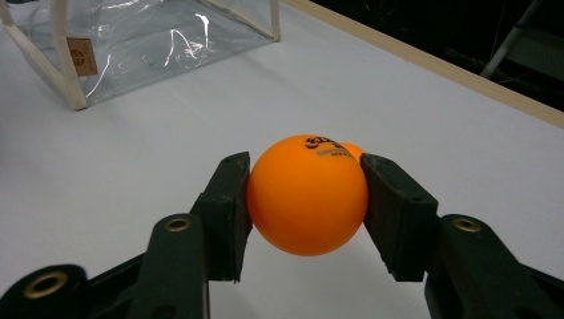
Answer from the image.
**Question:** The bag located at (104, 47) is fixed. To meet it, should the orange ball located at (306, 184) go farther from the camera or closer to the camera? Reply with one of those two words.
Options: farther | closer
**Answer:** farther

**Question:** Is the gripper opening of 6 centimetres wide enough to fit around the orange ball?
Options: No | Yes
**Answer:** Yes

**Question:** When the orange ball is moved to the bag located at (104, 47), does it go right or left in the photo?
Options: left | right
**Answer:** left

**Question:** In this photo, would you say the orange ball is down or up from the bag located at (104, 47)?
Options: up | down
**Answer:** down

